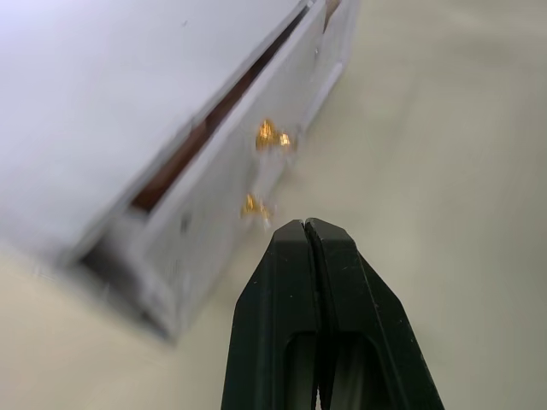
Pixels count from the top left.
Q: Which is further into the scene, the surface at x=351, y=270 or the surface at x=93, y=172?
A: surface at x=93, y=172
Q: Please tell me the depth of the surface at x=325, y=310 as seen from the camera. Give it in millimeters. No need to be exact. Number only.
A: 62
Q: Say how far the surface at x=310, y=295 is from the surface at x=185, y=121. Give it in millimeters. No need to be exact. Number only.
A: 77
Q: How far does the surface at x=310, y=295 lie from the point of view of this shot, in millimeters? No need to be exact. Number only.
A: 62
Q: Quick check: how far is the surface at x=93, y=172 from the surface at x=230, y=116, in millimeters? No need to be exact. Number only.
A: 49
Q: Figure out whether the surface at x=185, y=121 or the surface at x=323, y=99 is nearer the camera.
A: surface at x=185, y=121
